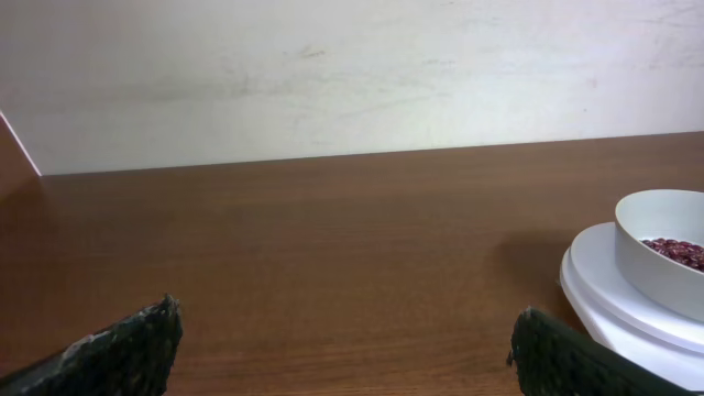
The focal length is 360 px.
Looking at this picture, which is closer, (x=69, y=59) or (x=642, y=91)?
(x=69, y=59)

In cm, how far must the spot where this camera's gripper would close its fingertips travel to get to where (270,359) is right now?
21.8

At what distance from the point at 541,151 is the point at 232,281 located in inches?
20.35

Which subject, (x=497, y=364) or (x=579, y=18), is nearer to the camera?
(x=497, y=364)

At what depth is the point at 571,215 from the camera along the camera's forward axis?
428 millimetres

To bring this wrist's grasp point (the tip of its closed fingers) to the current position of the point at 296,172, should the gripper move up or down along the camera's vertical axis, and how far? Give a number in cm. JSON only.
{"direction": "up", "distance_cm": 7.7}

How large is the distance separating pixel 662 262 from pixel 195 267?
0.406 m

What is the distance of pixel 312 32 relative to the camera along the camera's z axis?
530 millimetres

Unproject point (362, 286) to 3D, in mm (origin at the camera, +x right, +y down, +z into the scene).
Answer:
(9, 85, 346)

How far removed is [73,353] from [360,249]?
1.110 ft

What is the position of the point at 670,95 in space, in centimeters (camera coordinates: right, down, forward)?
(52.3, -17.1, 58.2)

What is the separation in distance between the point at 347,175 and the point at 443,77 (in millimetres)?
219

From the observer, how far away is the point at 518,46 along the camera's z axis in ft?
1.782

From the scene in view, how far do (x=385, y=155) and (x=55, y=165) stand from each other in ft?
1.923

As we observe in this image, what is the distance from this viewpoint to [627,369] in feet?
0.209

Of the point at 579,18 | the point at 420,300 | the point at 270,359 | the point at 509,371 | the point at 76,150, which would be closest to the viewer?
the point at 509,371

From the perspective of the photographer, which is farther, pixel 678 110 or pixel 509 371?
pixel 678 110

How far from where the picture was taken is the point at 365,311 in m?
0.318

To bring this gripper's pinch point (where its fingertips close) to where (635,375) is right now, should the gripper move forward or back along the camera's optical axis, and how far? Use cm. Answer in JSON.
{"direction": "back", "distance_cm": 3.4}

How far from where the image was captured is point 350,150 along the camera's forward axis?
2.044 feet

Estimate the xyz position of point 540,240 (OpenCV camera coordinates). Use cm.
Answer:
(20.6, 4.5, 39.0)

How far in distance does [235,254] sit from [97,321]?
0.454 feet

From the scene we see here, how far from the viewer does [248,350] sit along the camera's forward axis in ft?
0.953

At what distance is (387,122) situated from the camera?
23.64 inches

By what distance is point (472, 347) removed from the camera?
0.920 ft

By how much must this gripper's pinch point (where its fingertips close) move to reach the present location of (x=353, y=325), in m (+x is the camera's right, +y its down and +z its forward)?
(0.002, 0.075, 0.212)

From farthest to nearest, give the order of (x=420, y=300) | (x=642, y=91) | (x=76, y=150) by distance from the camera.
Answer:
(x=76, y=150), (x=642, y=91), (x=420, y=300)
